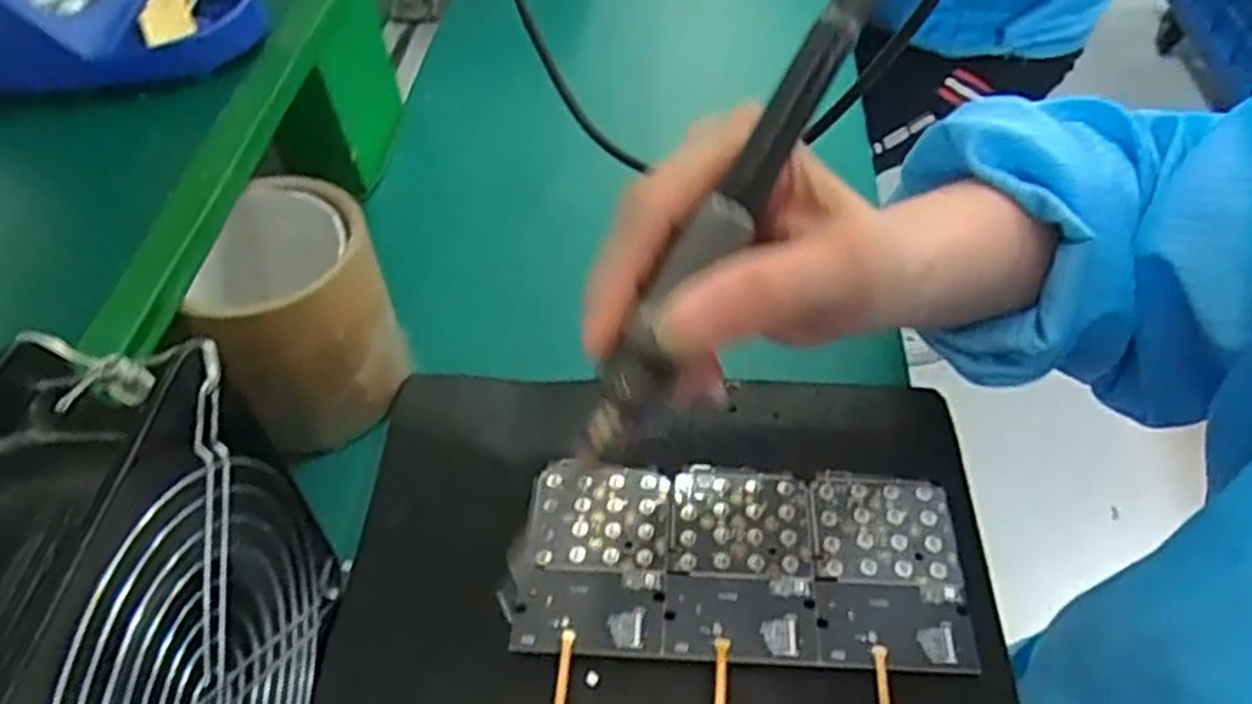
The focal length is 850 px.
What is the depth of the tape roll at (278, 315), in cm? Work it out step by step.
Endpoints: (224, 223), (389, 407)
Actual span ≈ 10.8 cm
Apparent span = √((389 - 224)² + (407 - 223)²) = 247 px
Depth = focal length · actual span / apparent span = 850 · 10.8 / 247 = 37.2 cm
